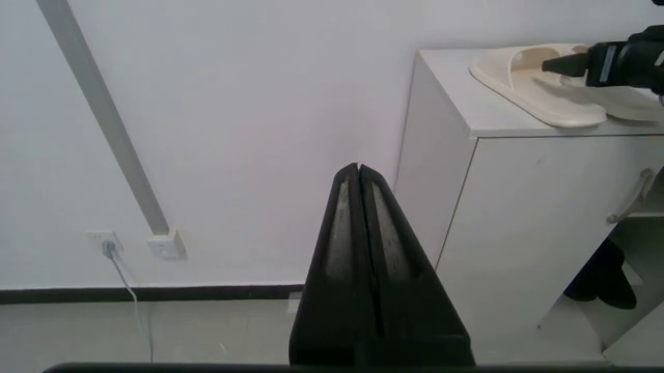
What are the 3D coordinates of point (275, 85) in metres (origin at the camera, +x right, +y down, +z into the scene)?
(-0.096, -0.181, 0.588)

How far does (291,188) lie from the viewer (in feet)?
2.427

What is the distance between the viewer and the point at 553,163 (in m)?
0.369

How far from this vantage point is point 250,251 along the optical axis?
877 millimetres

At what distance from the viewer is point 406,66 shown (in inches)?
22.60

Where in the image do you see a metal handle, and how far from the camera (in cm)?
(640, 195), 40.9 cm

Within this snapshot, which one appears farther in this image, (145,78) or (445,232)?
(145,78)

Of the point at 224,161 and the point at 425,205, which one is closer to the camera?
the point at 425,205

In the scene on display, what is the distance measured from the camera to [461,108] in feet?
1.248

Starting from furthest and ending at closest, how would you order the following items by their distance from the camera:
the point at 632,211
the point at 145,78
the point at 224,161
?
the point at 224,161 → the point at 145,78 → the point at 632,211

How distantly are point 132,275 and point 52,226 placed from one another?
22.7 centimetres

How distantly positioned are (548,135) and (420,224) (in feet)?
0.803

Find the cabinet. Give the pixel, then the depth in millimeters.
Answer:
(519,207), 413 millimeters

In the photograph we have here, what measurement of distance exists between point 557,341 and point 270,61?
0.894m

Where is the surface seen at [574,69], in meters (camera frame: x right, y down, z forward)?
(0.270, -0.133, 0.373)

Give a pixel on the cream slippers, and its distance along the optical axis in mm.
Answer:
(534, 84), 411 mm

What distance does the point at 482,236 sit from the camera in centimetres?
44.4

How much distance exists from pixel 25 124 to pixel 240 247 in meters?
0.491

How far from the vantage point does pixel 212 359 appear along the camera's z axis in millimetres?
873

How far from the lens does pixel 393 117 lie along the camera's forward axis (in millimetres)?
634
